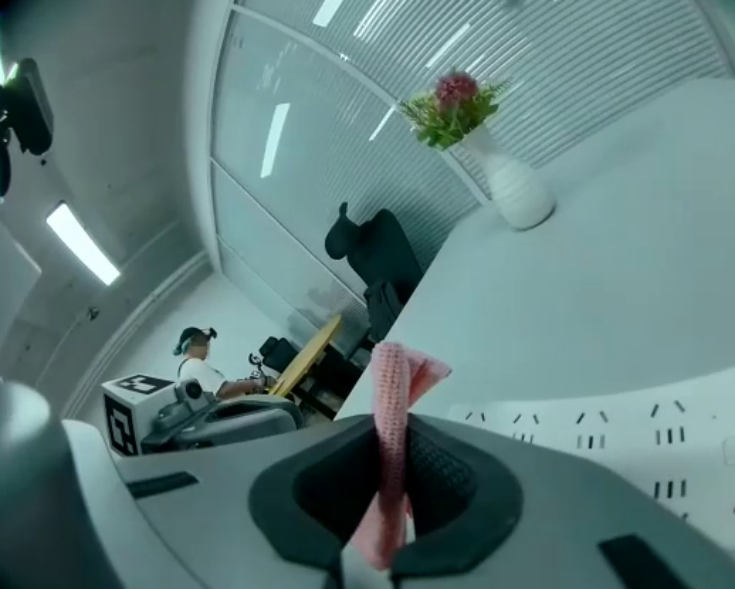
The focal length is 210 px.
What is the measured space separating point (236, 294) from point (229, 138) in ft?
8.622

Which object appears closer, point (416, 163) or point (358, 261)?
point (416, 163)

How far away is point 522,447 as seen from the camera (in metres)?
0.053

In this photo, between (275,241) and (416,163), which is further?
(275,241)

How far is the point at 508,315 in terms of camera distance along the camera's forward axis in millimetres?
235

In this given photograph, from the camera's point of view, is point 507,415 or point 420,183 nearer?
point 507,415

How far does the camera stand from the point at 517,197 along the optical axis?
0.311 m

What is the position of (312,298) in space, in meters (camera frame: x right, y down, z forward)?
(-0.538, 0.039, 2.093)

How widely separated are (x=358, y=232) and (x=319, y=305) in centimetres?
128.4

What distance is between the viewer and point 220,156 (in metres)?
1.432

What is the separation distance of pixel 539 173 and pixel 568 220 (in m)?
0.401

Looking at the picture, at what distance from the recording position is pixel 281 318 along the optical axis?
3.039 meters

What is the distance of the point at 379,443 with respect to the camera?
8.4 centimetres

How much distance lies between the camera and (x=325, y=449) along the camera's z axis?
68mm

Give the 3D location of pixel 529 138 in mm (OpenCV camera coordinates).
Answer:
(525, -542, 513)

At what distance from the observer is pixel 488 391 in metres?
0.181

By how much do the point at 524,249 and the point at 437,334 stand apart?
212 mm

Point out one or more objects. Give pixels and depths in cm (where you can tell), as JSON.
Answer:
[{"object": "pink cloth", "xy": [393, 388], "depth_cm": 8.7}, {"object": "white power strip", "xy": [639, 436]}]
